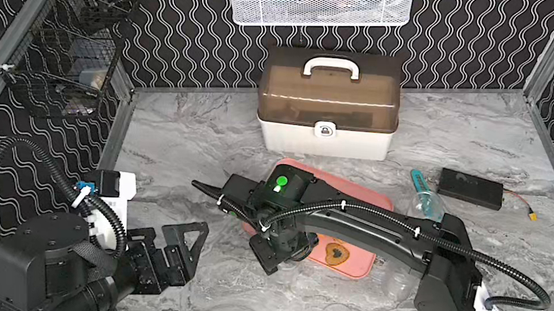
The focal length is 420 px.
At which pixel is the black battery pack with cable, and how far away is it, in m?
(481, 191), 1.002 m
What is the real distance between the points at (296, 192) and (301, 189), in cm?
0.9
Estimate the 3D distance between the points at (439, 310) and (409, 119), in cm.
71.1
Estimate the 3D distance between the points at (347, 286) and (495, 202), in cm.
39.6
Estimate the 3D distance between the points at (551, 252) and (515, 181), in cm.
18.5
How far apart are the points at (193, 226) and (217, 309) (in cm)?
41.4
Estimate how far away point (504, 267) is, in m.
0.445
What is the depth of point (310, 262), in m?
0.902
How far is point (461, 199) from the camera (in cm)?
99.6
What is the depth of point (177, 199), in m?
1.005
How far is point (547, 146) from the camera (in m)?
1.174
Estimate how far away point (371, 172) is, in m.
1.056
